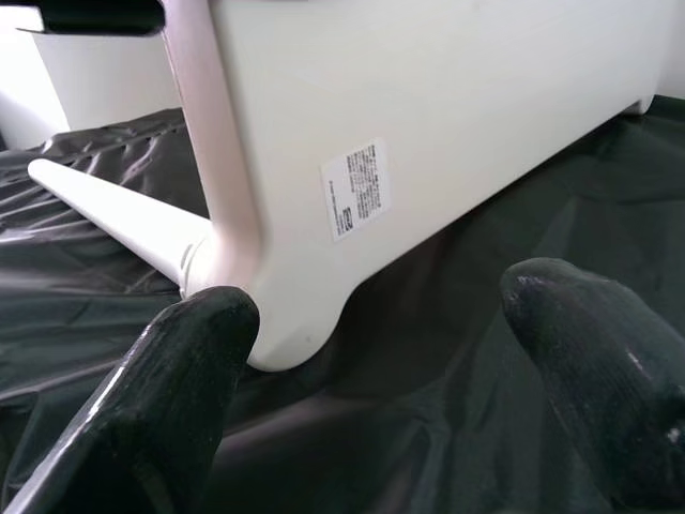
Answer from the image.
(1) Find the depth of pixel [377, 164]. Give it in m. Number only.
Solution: 0.166
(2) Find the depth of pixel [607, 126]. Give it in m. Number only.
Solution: 0.371
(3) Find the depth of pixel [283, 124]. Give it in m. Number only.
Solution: 0.135
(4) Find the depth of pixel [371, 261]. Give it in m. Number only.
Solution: 0.186
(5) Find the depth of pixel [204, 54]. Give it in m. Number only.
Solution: 0.121
